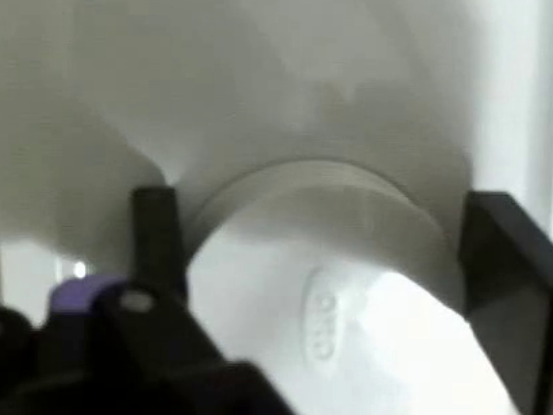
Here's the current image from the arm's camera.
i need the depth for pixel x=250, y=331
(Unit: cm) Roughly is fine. 17 centimetres
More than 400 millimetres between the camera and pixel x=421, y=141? no
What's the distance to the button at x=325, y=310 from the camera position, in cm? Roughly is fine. 17 centimetres
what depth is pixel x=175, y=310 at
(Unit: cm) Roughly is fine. 12 centimetres
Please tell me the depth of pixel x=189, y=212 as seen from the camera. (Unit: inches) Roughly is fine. 7 inches
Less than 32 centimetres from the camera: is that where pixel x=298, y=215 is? yes
